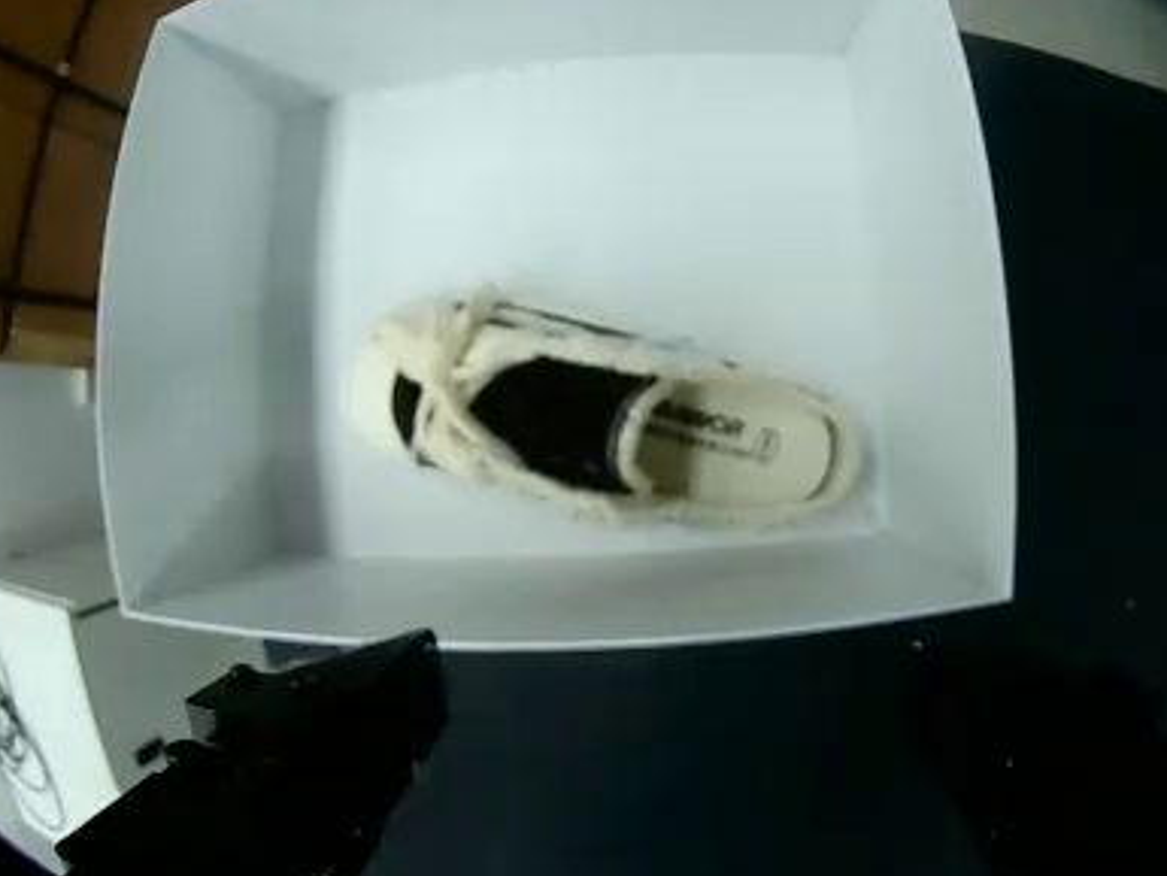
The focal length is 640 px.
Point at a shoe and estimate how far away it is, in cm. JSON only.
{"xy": [613, 425], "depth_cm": 26.4}
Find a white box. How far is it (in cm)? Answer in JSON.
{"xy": [656, 113], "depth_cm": 33.9}
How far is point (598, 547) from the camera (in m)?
0.341
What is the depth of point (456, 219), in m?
0.337
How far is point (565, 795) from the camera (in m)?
0.346
